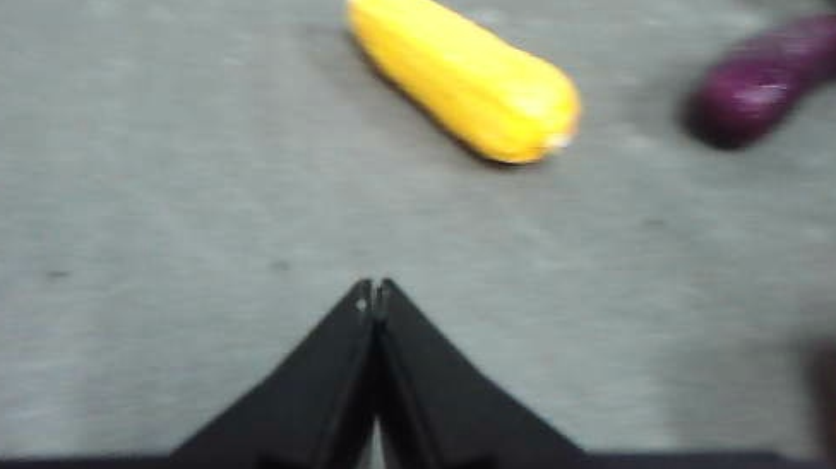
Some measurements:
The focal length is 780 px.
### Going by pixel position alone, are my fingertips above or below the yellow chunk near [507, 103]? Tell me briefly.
The fingertips appear below the yellow chunk near [507, 103] in the picture.

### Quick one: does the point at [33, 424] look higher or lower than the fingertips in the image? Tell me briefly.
In the image, the point at [33, 424] appears lower than the fingertips.

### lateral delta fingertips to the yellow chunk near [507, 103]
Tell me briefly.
Approximately 0.05 metres right.

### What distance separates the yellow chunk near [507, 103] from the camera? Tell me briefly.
0.30 metres from the camera.

